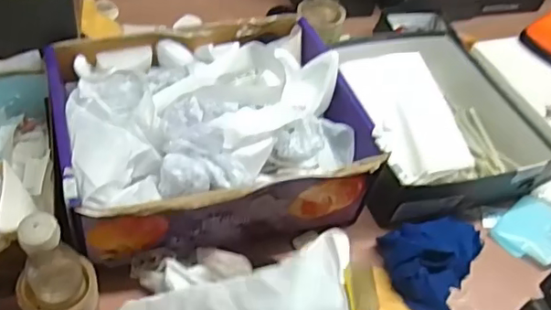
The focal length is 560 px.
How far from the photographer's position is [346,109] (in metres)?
0.802

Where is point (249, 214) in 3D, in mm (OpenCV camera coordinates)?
(-34, 76, 713)

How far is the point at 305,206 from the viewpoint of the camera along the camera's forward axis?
0.752m

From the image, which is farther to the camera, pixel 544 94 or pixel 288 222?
pixel 544 94

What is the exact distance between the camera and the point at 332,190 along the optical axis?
0.750 meters

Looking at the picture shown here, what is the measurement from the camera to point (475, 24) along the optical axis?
3.968ft

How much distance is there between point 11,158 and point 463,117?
0.733 m

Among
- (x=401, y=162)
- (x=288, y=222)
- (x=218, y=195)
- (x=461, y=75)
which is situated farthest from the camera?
(x=461, y=75)

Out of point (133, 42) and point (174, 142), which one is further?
point (133, 42)

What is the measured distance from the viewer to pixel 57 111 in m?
0.694

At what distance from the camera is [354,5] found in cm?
117.3

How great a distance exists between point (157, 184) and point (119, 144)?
0.244 feet

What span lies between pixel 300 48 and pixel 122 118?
1.025 ft

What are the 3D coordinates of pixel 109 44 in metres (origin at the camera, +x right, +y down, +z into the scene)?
(-0.249, -0.165, 0.822)

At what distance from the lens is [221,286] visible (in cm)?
41.6

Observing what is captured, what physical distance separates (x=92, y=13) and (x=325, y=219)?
1.961ft

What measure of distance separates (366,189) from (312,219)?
0.267 ft

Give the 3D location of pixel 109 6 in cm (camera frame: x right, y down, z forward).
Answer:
(-32.3, -28.7, 106.7)

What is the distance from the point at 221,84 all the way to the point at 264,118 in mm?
99

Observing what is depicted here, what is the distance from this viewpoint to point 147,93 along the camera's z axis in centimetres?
74.0

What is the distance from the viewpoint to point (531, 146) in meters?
0.899

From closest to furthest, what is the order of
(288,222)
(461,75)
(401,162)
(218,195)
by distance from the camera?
(218,195) < (288,222) < (401,162) < (461,75)

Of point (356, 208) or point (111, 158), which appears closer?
point (111, 158)
